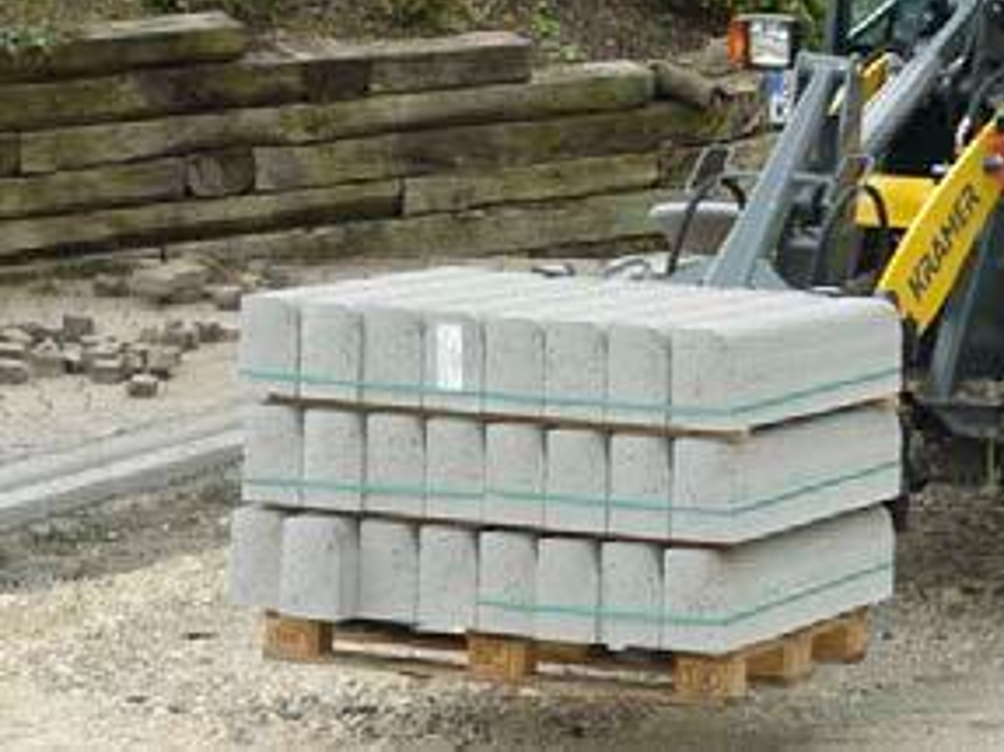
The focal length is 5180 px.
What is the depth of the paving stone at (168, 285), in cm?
1926.8
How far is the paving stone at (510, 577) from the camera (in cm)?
1188.5
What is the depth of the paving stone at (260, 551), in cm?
1226.7
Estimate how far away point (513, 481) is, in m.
11.853
